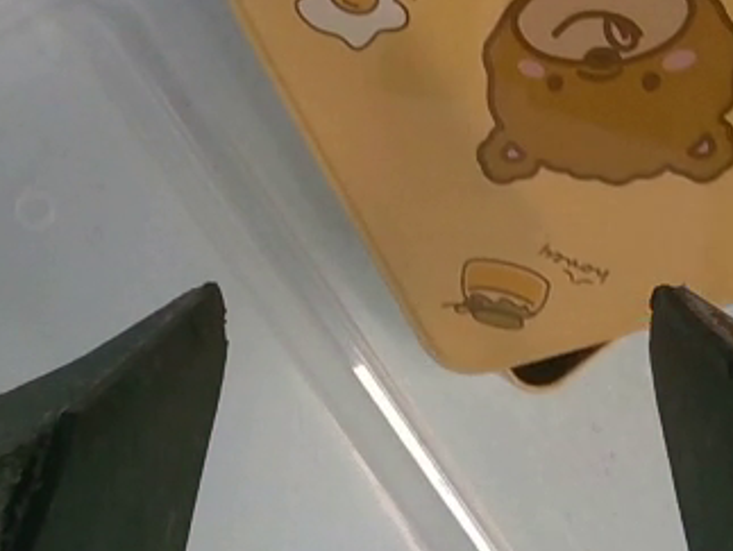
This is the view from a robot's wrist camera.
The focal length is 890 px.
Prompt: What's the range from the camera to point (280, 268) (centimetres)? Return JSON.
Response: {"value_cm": 27.9}

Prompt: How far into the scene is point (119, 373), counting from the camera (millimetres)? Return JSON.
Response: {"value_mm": 109}

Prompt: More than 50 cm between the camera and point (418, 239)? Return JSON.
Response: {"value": false}

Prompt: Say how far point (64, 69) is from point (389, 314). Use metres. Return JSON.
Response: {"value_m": 0.123}

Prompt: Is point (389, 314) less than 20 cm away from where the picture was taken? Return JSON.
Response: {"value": false}

